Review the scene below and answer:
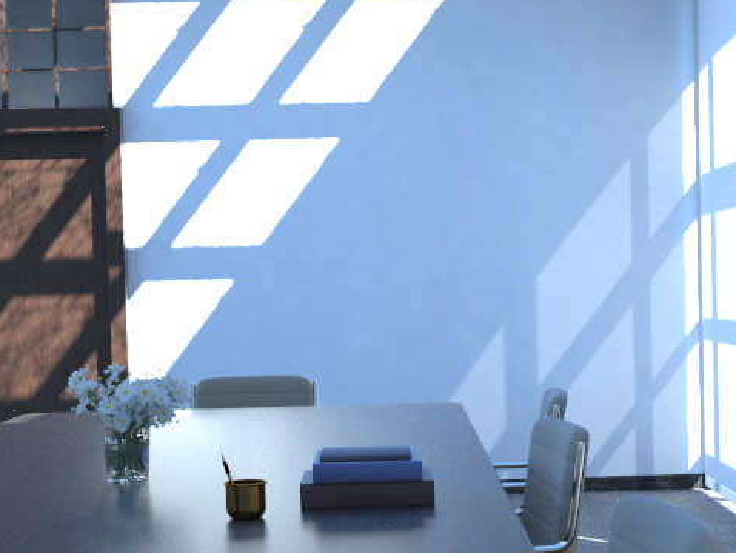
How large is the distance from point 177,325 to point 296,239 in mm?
905

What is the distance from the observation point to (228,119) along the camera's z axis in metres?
8.47

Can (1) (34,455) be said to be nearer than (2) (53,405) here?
Yes

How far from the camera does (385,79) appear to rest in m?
8.44

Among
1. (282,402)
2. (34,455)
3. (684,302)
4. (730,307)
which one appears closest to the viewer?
(34,455)

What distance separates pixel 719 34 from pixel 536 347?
215cm

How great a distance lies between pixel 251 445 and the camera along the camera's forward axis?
4.26m

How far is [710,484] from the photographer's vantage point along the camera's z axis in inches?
320

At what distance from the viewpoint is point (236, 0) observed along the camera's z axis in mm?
8477

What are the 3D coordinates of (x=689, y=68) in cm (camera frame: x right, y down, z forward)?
(198, -128, 840)

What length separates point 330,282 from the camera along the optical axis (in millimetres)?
8442

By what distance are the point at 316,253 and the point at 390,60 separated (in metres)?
1.27

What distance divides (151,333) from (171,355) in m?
0.18

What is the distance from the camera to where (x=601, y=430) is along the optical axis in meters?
8.39

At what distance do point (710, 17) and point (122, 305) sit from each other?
12.8 ft

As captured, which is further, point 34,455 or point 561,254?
point 561,254

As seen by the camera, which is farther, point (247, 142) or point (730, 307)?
point (247, 142)

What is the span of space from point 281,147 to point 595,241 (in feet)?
6.63

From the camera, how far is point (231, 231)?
846 centimetres

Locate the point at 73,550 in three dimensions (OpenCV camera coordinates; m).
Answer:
(-0.56, 0.52, 2.58)

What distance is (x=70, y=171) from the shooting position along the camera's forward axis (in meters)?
8.55

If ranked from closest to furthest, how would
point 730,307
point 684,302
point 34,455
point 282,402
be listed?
point 34,455 → point 282,402 → point 730,307 → point 684,302

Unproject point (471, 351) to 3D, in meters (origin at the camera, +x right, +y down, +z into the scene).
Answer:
(0.64, 0.47, 8.42)
